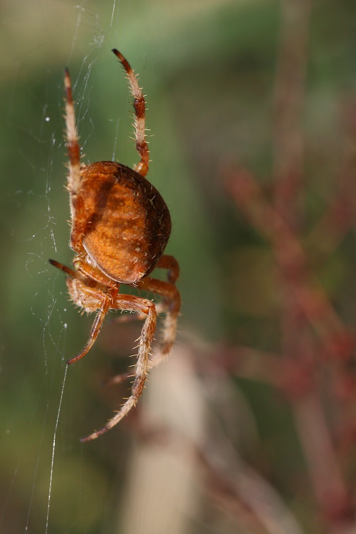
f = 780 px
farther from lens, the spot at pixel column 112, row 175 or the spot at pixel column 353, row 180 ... the spot at pixel column 353, row 180
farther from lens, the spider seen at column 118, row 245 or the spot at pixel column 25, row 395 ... the spot at pixel column 25, row 395
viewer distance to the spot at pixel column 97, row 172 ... 0.082 metres
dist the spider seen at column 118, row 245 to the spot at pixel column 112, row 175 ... 0.007 metres
